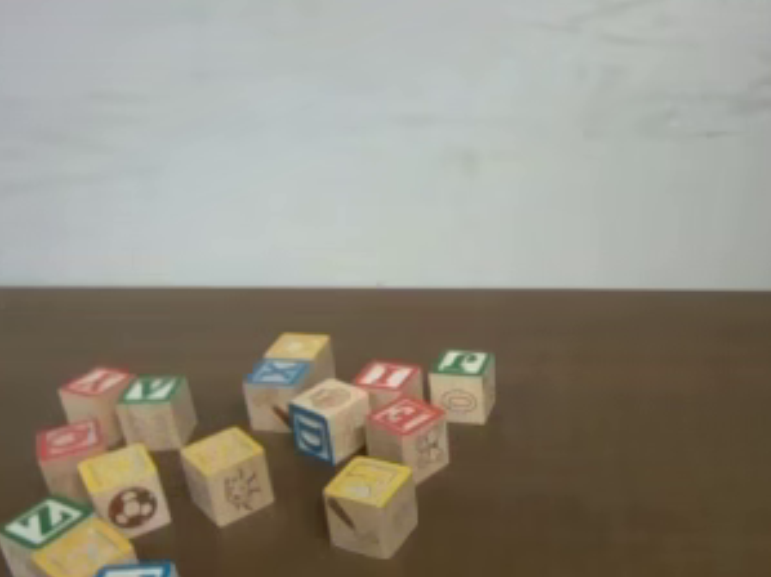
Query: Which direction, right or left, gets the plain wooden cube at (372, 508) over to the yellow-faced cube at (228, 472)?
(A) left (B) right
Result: A
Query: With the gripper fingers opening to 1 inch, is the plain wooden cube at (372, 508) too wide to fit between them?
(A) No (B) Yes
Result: B
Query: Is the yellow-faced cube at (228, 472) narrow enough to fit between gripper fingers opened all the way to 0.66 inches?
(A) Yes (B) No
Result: B
